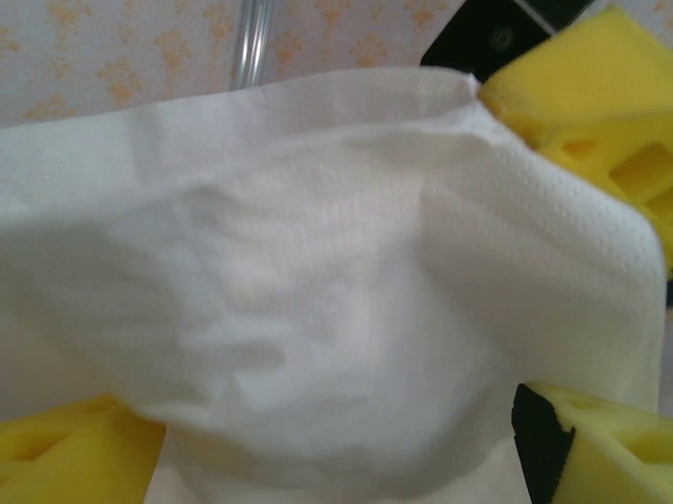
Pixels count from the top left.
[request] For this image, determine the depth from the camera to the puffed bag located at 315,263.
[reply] 75 millimetres
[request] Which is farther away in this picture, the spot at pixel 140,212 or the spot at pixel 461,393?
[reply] the spot at pixel 461,393
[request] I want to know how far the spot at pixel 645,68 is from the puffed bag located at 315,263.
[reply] 65 millimetres
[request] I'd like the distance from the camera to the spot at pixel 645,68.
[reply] 69 millimetres
